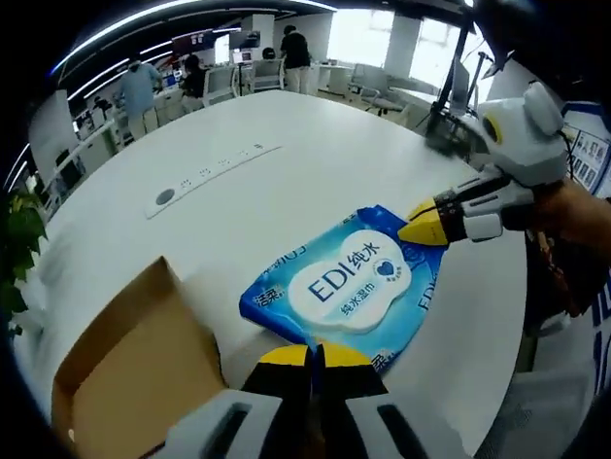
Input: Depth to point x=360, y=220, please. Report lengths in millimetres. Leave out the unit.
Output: 195
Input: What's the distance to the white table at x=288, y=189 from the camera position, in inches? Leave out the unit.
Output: 12.2
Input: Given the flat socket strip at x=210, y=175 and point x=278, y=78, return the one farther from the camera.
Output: point x=278, y=78
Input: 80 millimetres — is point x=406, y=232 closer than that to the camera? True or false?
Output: False.
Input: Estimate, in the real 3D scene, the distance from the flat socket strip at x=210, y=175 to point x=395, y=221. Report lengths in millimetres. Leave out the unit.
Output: 315
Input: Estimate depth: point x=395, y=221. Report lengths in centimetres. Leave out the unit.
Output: 18.7
